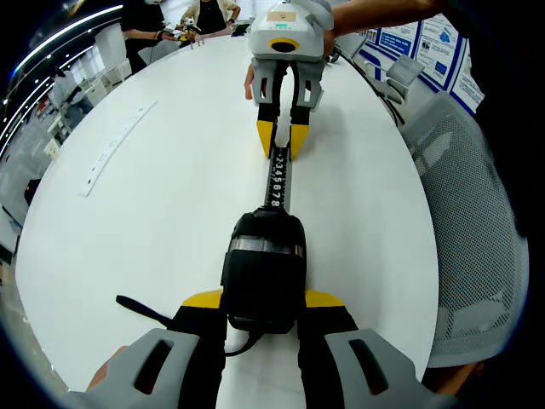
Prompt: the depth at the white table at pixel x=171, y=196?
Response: Somewhere near 209 mm.

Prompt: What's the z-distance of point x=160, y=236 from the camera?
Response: I'd say 183 mm.

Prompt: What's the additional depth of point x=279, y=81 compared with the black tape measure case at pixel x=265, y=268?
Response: The gap is 99 mm.

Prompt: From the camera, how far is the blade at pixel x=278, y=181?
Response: It's roughly 211 mm from the lens.

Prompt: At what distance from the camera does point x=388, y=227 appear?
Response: Roughly 190 mm from the viewpoint.

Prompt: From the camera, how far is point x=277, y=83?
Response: I'd estimate 183 mm.

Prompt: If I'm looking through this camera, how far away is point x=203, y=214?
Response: Its depth is about 197 mm.

